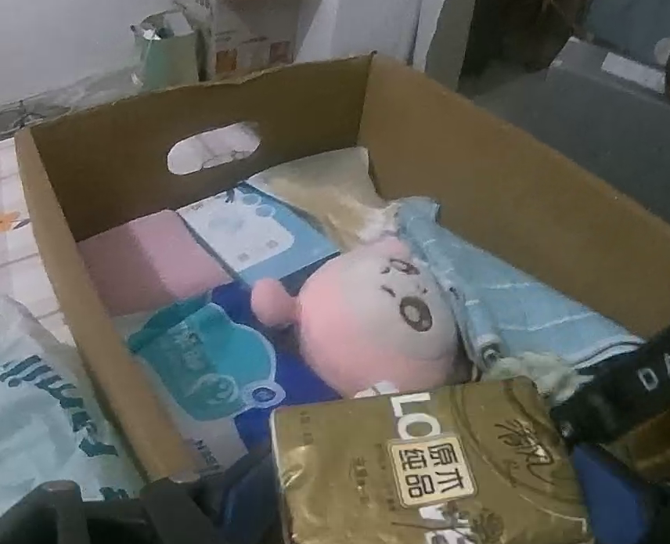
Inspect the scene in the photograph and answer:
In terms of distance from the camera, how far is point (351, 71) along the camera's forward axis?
1.464ft

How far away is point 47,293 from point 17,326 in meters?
0.163

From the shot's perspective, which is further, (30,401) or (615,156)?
(615,156)

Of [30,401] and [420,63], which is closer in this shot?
[30,401]

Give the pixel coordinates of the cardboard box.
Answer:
[57, 203]

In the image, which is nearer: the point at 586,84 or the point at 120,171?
the point at 120,171

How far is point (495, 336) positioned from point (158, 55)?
5.279 feet

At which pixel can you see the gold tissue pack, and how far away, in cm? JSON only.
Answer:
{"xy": [425, 477], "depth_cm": 12.3}

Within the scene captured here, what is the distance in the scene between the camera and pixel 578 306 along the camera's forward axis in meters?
0.331

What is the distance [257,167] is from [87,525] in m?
0.384

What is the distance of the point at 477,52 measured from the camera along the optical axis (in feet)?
6.484

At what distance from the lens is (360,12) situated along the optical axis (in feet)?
5.126

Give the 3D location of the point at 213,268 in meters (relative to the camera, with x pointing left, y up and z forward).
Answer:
(0.076, 0.003, 0.360)

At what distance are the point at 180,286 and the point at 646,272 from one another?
282 mm

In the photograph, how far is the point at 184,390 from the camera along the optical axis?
268 millimetres

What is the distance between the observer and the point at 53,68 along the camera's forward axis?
67.43 inches

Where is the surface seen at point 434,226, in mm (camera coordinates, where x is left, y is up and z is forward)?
(-63, 29, 370)

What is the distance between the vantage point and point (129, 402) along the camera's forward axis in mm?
179

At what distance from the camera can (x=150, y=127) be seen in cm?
37.6
